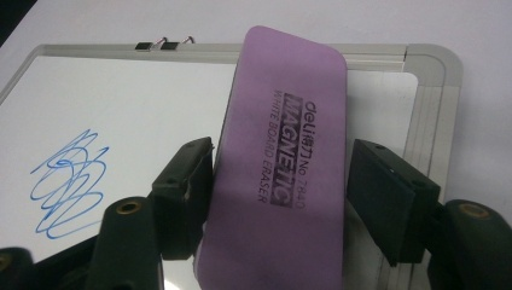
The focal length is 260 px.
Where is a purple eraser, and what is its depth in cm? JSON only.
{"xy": [272, 244], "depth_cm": 7.9}
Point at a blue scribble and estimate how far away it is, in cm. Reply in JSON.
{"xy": [74, 169], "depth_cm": 20.6}
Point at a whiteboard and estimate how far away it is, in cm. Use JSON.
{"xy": [105, 111], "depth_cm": 22.2}
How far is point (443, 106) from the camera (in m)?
0.119
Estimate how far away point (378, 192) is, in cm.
7.9
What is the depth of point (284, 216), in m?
0.082
